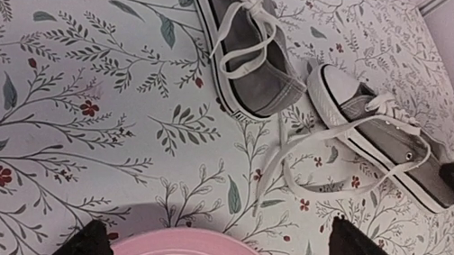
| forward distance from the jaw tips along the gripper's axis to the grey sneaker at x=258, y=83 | 0.184 meters |
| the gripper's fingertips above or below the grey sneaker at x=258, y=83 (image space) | below |
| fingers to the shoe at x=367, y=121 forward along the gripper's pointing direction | 0.207 meters |
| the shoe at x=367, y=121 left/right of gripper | right |
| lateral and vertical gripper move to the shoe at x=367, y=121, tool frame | right by 0.166 meters, down by 0.088 meters |
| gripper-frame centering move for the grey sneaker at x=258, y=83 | right by 0.035 meters, down by 0.030 meters |
